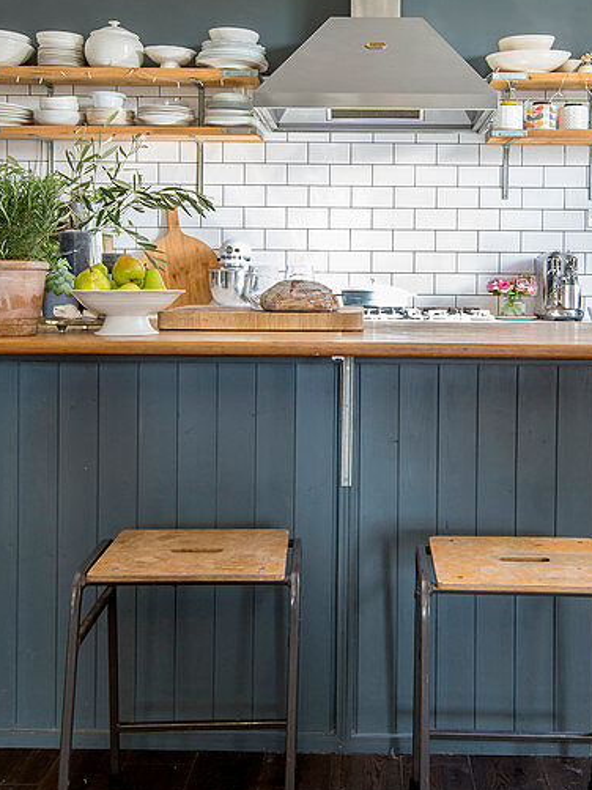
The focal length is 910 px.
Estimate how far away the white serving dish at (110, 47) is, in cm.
403.9
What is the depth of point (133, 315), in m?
2.008
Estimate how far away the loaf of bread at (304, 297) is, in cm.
233.0
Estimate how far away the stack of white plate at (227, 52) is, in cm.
406.2
